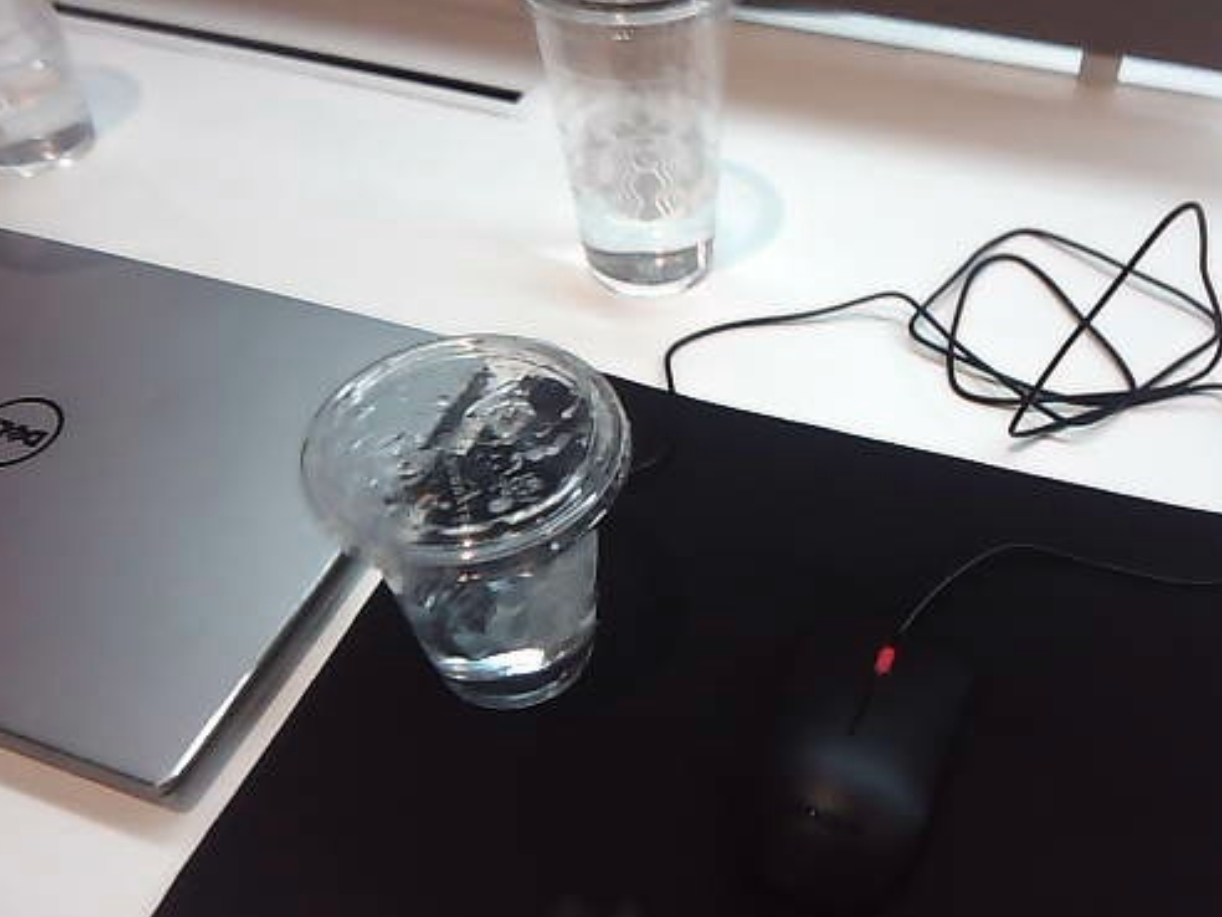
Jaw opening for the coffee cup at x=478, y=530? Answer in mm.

~88 mm

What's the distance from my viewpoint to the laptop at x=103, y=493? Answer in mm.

~450 mm

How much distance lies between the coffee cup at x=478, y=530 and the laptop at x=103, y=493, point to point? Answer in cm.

~22.0 cm

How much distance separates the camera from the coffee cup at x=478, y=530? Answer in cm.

~31.7 cm

